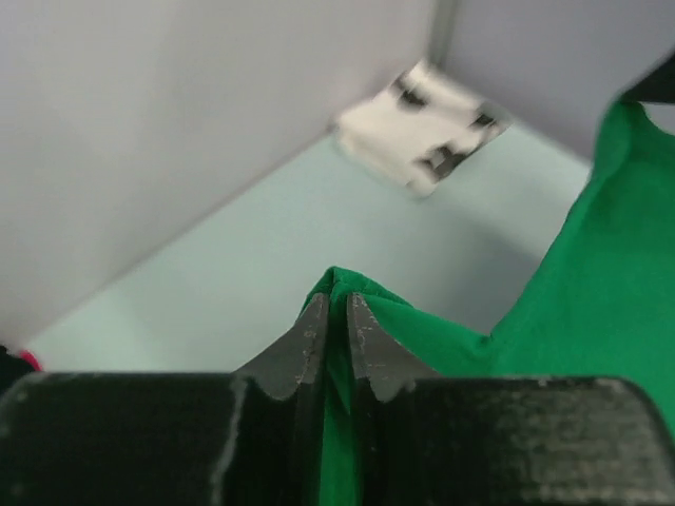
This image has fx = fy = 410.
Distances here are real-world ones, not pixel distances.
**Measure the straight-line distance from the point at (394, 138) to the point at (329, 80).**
Somewhere around 0.150 m.

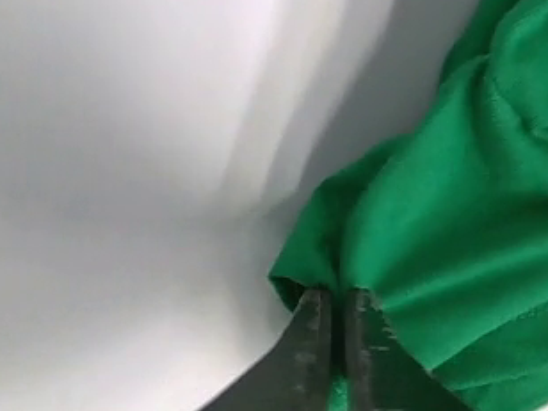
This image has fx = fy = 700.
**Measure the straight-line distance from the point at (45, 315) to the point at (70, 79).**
Somewhere around 0.047 m.

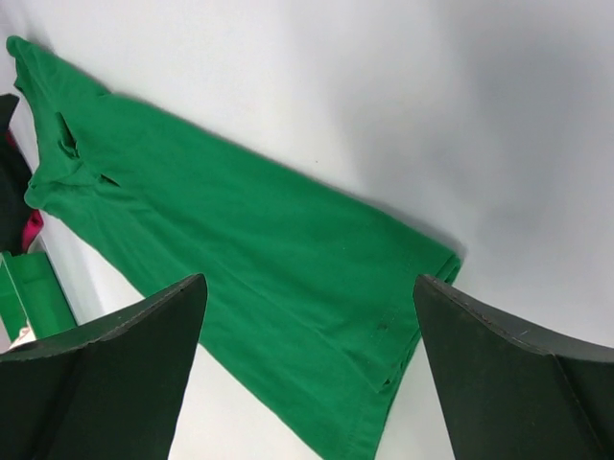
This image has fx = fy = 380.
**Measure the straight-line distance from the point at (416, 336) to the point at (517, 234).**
Somewhere around 0.079 m.

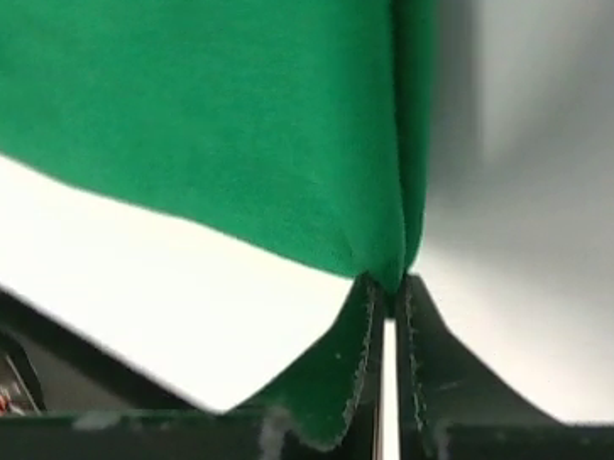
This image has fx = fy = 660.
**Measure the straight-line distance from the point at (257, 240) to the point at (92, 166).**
Somewhere around 0.073 m.

